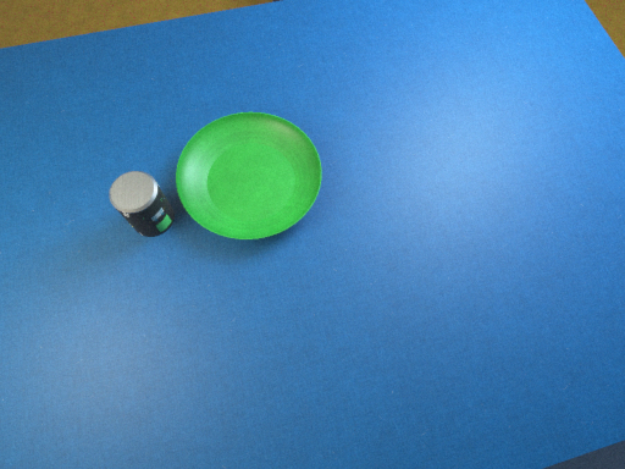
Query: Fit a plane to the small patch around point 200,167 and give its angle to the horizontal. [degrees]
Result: 26°
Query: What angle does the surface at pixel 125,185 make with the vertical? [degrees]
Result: 90°
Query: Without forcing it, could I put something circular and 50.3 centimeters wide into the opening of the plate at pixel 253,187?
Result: no
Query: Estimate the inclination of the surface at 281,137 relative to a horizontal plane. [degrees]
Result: 29°
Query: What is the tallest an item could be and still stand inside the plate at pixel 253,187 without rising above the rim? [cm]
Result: 3.3 centimeters
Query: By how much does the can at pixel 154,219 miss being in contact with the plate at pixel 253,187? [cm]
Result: 2.0 centimeters
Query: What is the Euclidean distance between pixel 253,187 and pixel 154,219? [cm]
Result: 18.7 centimeters
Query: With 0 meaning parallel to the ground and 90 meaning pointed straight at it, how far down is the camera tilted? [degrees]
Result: 68°
